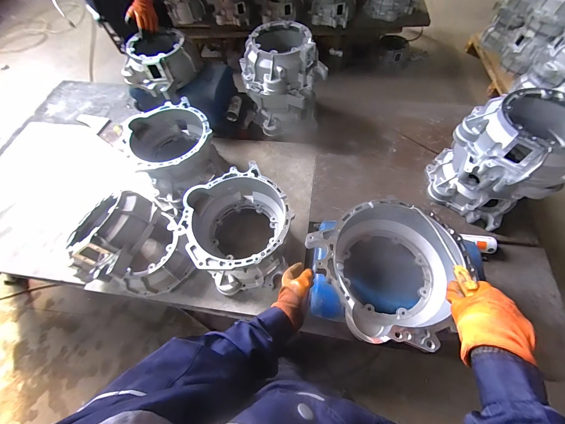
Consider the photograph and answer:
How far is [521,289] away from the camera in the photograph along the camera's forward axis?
0.90 m

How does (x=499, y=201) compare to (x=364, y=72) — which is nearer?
(x=499, y=201)

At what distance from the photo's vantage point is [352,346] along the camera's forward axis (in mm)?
1192

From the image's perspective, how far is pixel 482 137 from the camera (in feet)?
2.65

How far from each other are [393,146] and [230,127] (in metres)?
0.81

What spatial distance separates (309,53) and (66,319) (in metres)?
1.78

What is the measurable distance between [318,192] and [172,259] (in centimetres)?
64.3

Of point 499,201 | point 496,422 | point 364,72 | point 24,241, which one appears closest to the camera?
point 496,422

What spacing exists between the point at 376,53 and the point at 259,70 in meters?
1.79

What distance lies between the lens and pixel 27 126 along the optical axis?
133.6 centimetres

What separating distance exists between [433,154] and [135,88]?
142.9 centimetres

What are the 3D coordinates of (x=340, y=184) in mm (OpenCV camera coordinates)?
(260, -125, 1141)

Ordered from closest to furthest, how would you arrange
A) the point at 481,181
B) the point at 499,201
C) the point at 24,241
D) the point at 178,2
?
the point at 481,181
the point at 499,201
the point at 24,241
the point at 178,2

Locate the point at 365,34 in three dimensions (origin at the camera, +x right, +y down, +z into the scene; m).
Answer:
(0.702, -1.503, 2.149)

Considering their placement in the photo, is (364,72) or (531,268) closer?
(531,268)

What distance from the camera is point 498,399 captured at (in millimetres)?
277

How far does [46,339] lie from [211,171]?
1.23 meters

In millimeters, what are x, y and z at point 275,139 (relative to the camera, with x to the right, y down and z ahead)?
(-40, -388, 1362)

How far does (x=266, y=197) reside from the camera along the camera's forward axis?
0.90 meters

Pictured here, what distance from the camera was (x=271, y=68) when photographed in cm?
101.3

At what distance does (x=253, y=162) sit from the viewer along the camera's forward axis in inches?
34.82

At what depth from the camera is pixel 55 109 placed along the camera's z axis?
4.581 feet
